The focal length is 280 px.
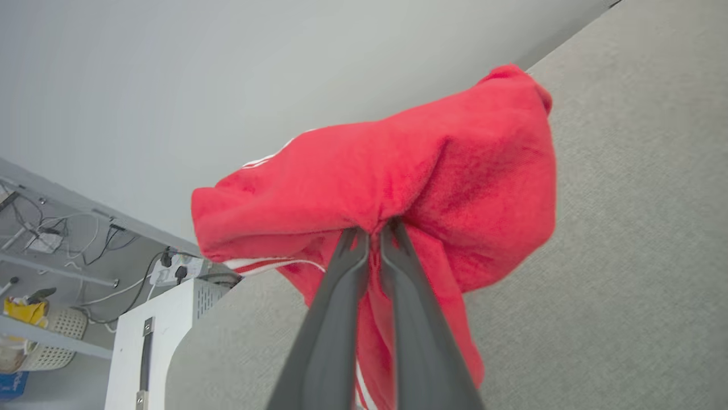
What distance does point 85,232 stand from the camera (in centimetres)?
135.6

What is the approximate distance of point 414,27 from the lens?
17.91 inches

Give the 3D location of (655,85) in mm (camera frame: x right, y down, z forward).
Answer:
(335, -126, 300)

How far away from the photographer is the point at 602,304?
0.22 m

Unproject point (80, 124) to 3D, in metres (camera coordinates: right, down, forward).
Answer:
(-0.366, -0.092, 0.343)

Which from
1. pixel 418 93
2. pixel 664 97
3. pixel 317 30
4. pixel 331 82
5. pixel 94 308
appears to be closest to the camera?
pixel 664 97

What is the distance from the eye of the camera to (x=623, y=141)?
0.28 metres

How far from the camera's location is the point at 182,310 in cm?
64.0

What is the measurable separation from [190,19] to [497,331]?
18.39 inches

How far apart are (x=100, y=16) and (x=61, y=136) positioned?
0.556 ft

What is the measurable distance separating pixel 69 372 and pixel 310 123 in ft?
4.18

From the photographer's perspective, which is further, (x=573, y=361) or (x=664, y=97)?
(x=664, y=97)

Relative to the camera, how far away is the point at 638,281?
0.22 m

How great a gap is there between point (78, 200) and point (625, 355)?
0.68m

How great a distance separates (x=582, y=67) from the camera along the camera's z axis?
1.176 feet

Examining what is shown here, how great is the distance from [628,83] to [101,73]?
0.63 meters

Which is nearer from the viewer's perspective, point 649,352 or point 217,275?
point 649,352

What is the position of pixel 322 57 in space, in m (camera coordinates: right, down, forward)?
(-0.063, -0.212, 0.424)

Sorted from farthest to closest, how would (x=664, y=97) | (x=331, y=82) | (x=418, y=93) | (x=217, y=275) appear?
1. (x=217, y=275)
2. (x=418, y=93)
3. (x=331, y=82)
4. (x=664, y=97)

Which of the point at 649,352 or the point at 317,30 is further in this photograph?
the point at 317,30

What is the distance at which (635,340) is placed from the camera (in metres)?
0.20

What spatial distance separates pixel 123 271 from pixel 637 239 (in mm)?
1480

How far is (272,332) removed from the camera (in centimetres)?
31.6
